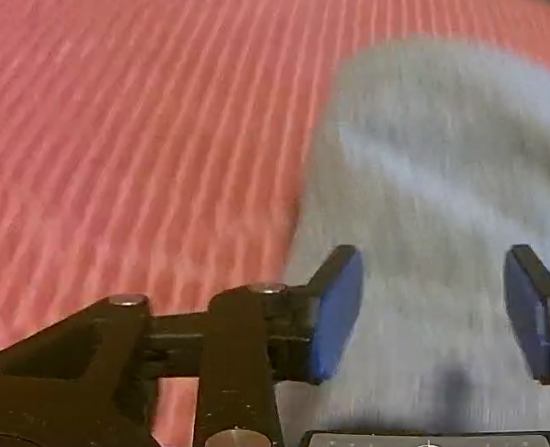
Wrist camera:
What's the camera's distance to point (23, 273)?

27.9 centimetres

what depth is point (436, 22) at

48.2 centimetres

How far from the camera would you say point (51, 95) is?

36.2 centimetres

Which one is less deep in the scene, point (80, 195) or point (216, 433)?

point (216, 433)

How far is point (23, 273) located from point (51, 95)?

12.9 centimetres

